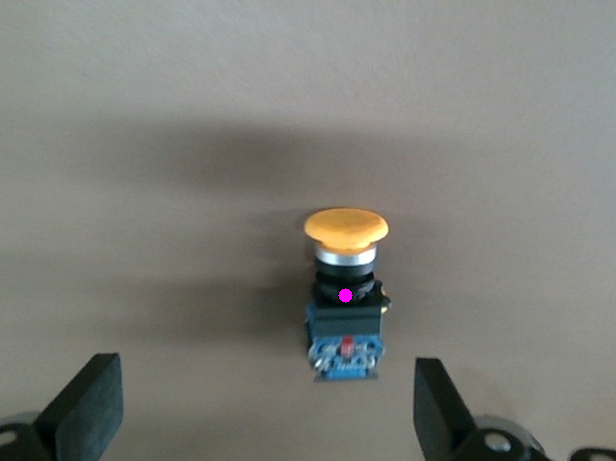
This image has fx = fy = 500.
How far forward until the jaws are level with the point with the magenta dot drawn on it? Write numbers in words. Seven centimetres.
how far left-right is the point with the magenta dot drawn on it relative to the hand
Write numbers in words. Right: three centimetres.
